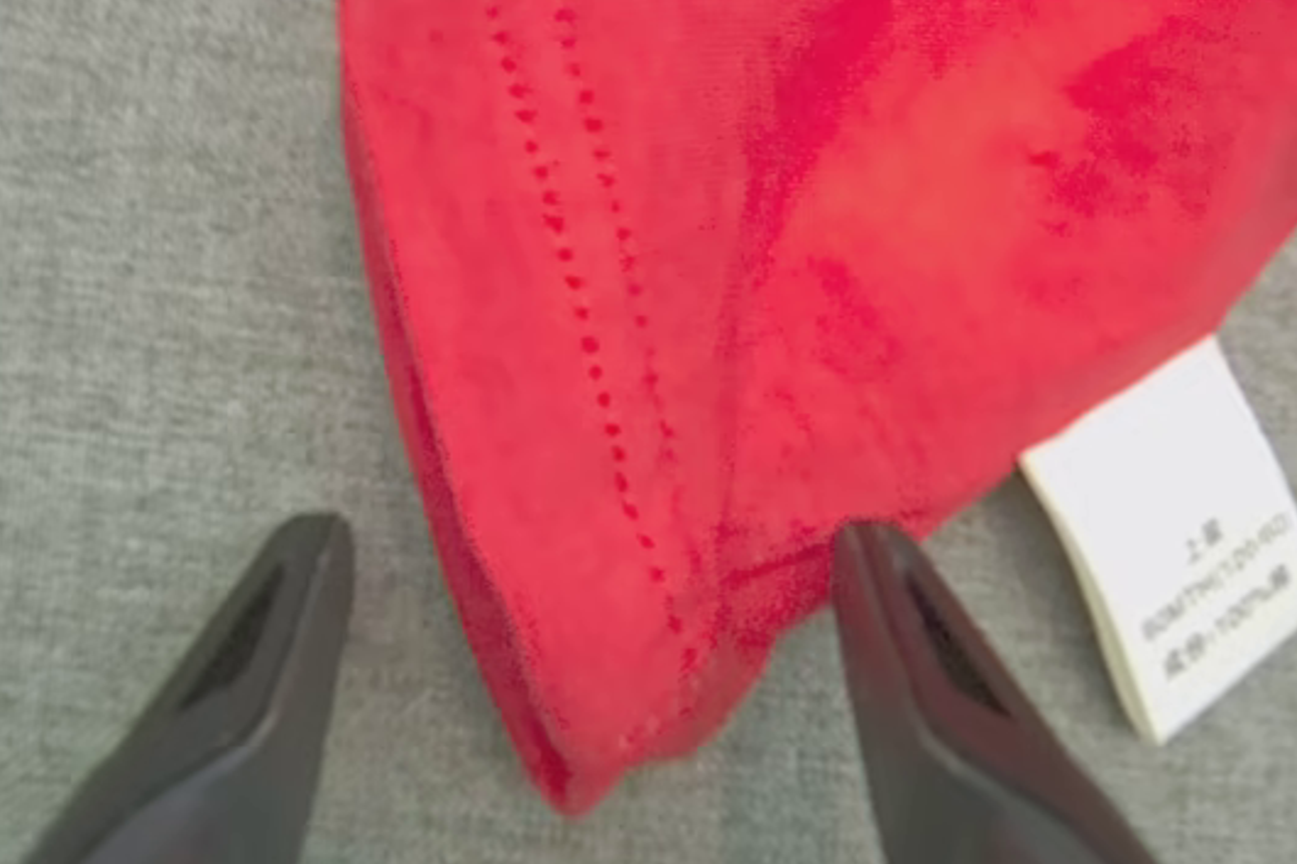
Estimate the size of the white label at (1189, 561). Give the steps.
Real size ≈ 3.1 cm
Edge pixels: (1113, 399), (1244, 678)
Apparent size = √((1244 - 1113)² + (678 - 399)²) = 308 px
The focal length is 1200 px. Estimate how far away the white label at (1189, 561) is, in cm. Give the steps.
Distance = focal length × real size / apparent size = 1200 × 3.1 / 308 = 12.1 cm
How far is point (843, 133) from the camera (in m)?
0.12
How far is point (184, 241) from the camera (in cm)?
11.0
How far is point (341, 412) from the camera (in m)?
0.11
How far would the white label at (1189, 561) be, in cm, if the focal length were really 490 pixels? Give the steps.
Distance = focal length × real size / apparent size = 490 × 3.1 / 308 = 4.9 cm
